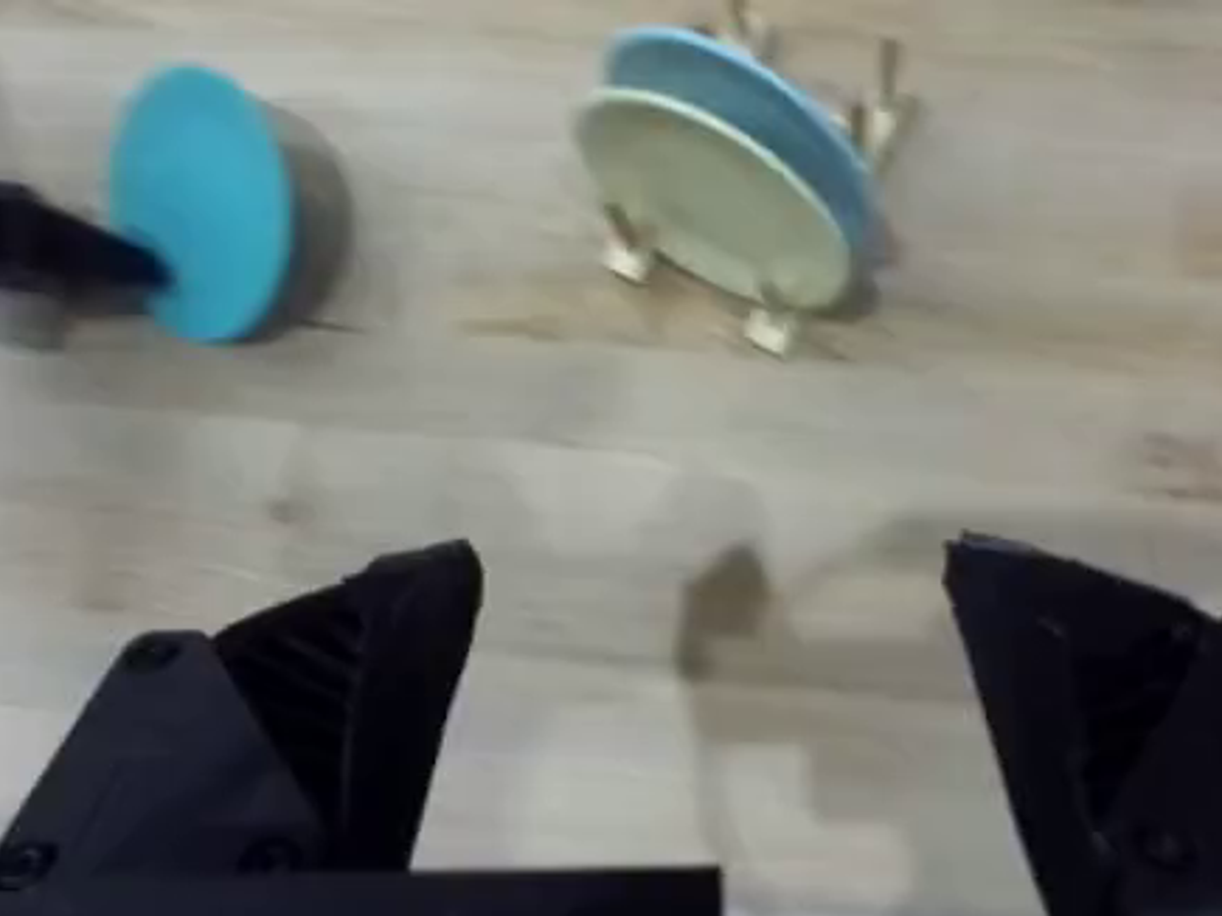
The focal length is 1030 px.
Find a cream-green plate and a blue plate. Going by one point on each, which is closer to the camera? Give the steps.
Cream-green plate: at (734, 214), depth ≈ 37.8 cm
Blue plate: at (198, 169), depth ≈ 44.6 cm
Compare the depths: 37.8 < 44.6
Closer to the camera: cream-green plate
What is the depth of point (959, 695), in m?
0.419
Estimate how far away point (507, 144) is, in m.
0.461
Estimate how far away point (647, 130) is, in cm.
35.4
